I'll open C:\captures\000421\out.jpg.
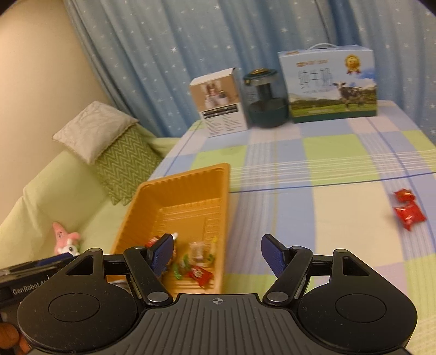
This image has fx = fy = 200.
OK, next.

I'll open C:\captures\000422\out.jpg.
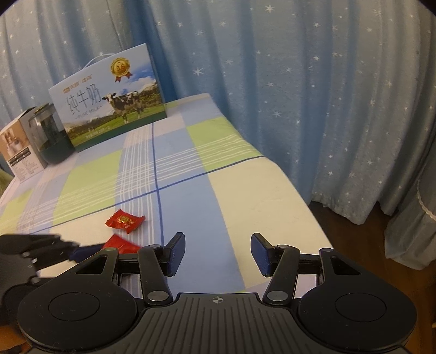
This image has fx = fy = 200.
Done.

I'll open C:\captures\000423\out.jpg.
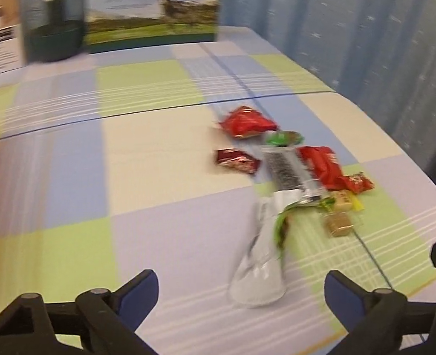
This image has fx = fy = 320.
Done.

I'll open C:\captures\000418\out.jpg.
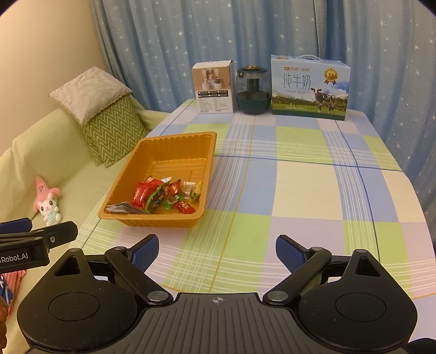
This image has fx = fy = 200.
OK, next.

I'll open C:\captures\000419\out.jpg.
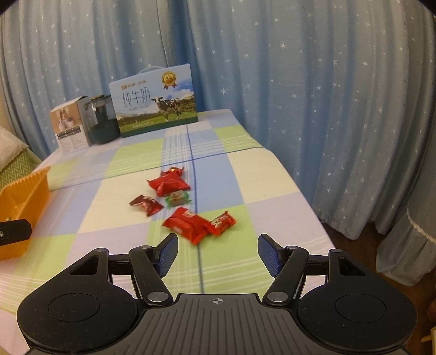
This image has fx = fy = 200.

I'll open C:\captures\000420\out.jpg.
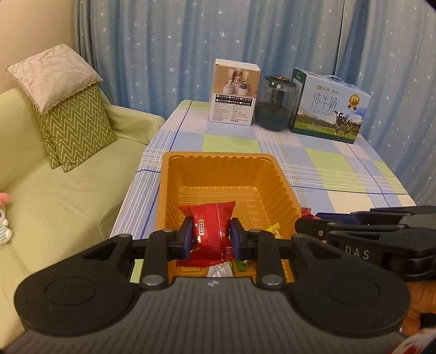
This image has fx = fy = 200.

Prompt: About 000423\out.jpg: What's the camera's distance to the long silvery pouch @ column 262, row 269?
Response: 24.0 centimetres.

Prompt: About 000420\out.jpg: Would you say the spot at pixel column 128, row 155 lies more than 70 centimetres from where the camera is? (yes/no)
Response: Yes.

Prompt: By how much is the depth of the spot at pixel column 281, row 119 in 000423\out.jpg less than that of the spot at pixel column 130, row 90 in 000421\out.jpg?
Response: 78.3 centimetres.

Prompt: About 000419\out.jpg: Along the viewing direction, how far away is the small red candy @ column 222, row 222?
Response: 26.6 centimetres.

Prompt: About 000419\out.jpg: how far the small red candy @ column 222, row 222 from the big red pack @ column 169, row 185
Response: 12.8 centimetres.

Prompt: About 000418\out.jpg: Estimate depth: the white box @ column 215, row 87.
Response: 64.9 centimetres.

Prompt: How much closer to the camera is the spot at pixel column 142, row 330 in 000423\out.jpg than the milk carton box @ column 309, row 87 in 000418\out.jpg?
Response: 36.0 centimetres.

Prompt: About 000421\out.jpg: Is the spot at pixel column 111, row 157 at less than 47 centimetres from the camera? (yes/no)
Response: No.

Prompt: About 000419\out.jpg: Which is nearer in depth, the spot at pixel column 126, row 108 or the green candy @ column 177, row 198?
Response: The green candy @ column 177, row 198.

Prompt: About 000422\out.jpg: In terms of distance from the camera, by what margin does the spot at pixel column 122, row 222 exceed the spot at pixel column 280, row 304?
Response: 17.9 centimetres.

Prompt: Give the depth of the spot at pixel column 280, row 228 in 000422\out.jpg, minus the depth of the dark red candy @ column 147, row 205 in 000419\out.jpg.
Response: -10.3 centimetres.

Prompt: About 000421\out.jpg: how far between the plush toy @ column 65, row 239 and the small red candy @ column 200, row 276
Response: 110.0 centimetres.

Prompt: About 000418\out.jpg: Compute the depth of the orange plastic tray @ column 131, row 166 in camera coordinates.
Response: 45.5 centimetres.

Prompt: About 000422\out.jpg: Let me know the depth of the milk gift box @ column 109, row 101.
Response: 40.9 centimetres.

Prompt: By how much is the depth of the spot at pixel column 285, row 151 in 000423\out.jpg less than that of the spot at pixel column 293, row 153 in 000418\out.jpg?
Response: 15.8 centimetres.

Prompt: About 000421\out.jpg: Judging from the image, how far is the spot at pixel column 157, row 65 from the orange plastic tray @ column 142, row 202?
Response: 97.8 centimetres.

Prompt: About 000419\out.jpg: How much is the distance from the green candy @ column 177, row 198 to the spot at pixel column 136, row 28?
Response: 87.4 centimetres.

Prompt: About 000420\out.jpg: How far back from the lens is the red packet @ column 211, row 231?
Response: 13.6 centimetres.

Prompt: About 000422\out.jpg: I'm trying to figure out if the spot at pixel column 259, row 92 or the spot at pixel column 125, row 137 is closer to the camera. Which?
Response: The spot at pixel column 125, row 137.

